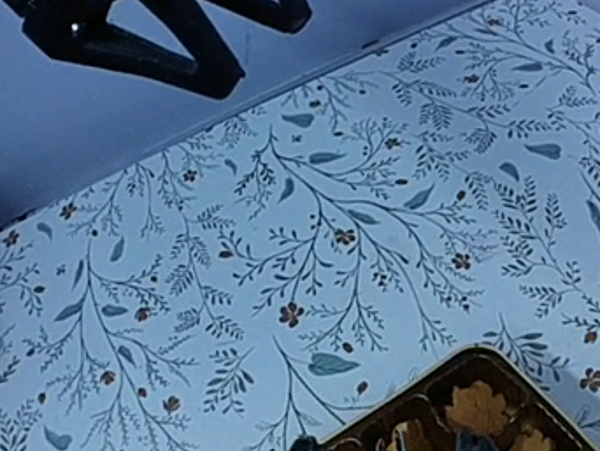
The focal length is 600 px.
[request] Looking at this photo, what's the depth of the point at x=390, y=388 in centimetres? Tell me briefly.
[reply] Estimated at 36.7 centimeters.
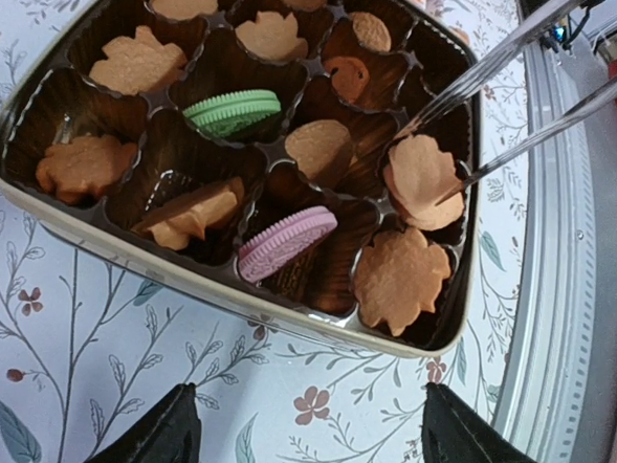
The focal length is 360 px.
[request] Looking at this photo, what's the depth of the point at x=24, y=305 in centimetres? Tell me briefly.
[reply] Estimated at 11.4 centimeters.
